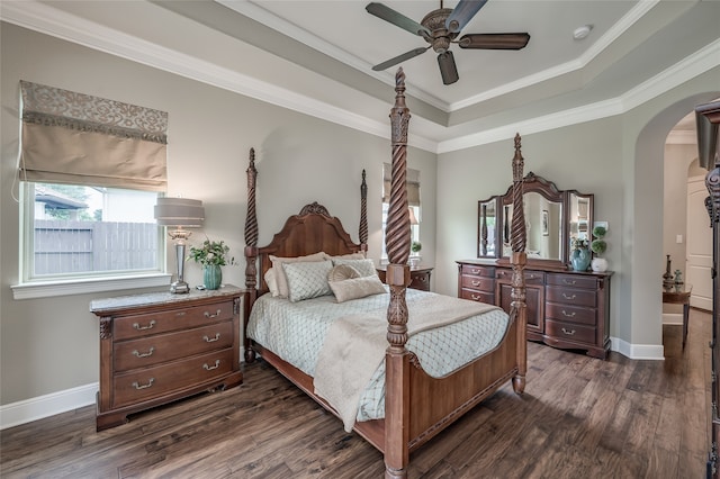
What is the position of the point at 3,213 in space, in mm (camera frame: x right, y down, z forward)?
(-2548, -189, 2270)

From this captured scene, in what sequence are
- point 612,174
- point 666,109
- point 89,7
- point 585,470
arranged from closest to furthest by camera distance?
point 585,470 → point 89,7 → point 666,109 → point 612,174

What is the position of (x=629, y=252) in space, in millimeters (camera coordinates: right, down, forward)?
(3159, 152, 3719)

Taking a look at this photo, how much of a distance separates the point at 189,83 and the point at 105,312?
216cm

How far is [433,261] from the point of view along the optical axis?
5.68 metres

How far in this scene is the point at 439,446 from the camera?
6.84 feet

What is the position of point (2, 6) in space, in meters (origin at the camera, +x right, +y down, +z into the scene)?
(-2.46, -1.61, 2.19)

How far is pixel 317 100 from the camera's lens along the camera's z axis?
12.7 ft

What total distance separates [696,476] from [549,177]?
344 cm

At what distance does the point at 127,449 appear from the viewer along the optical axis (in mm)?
2053

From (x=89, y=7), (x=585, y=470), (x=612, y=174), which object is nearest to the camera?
(x=585, y=470)

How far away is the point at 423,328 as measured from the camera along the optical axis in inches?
82.1

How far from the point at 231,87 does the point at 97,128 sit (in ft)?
4.11

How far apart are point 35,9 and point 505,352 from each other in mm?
4423

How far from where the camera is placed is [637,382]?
9.80 feet

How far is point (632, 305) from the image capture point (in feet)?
12.0

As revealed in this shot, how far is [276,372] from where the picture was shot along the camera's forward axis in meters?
3.14

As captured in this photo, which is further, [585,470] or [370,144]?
[370,144]

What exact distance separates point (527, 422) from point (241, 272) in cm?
290

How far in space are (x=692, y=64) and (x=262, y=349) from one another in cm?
488

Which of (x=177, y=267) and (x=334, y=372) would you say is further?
(x=177, y=267)

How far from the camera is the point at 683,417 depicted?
2.40 m

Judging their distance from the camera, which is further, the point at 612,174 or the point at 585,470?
the point at 612,174
